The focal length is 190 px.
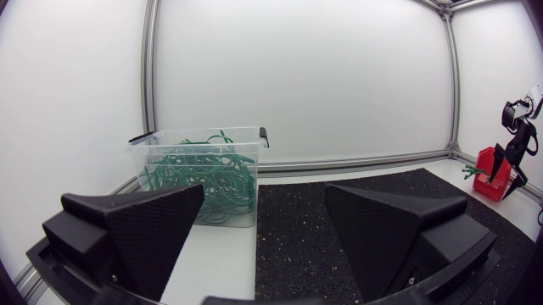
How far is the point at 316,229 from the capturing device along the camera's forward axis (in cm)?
31.7

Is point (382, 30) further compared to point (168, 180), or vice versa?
point (382, 30)

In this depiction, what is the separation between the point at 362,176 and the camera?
0.563m

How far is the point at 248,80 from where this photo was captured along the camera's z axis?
0.586 metres

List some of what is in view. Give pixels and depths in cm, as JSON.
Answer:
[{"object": "bin", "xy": [195, 135], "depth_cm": 46.0}]

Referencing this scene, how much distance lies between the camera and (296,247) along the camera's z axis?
0.272 meters

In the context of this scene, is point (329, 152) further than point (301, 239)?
Yes

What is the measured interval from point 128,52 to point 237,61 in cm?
36.0

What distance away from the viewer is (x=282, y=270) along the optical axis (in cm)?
22.5

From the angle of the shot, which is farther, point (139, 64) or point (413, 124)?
point (413, 124)

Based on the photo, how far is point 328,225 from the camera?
1.058ft

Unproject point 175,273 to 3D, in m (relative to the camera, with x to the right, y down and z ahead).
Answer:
(-0.134, 0.205, 0.216)

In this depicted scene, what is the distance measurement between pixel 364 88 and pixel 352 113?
0.103 metres

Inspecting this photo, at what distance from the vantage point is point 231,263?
25.3 centimetres

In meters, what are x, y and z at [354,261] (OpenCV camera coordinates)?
(0.042, 0.058, 0.069)

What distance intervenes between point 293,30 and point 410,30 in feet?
1.747

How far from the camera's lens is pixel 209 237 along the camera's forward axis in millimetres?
314

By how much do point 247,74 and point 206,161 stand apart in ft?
1.210
